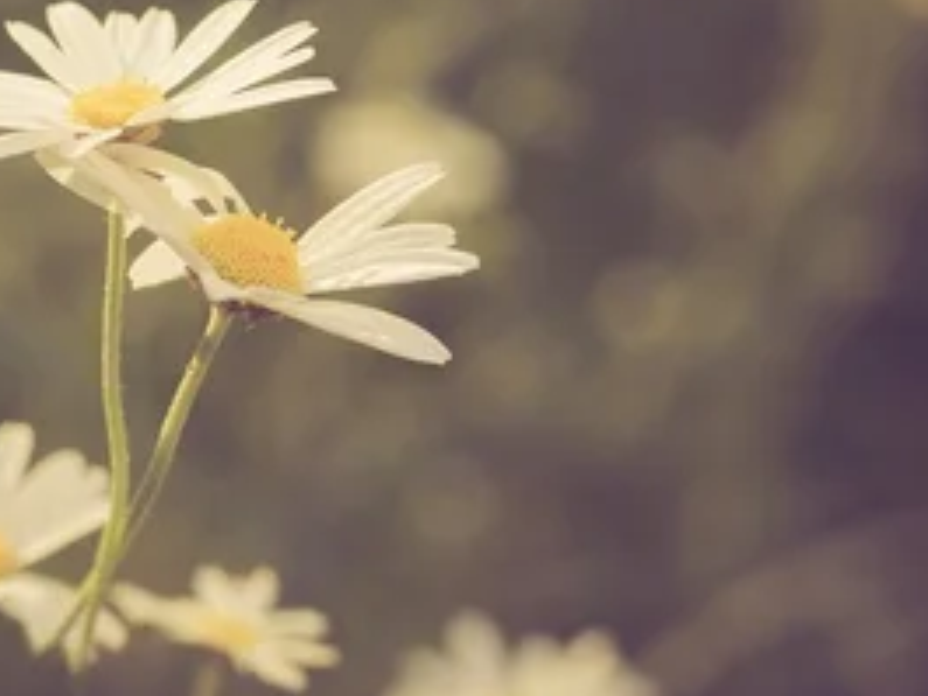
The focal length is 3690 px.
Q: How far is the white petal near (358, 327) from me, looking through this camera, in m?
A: 0.338
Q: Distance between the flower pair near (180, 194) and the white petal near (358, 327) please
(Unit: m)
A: 0.024
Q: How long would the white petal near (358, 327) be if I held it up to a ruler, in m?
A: 0.019
